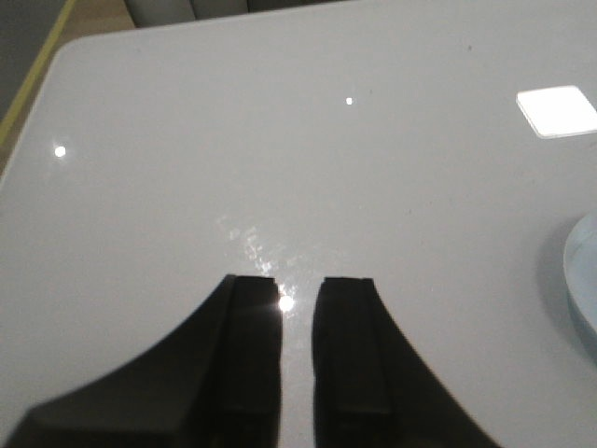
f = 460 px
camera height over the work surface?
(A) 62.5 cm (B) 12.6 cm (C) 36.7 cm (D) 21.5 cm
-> (C) 36.7 cm
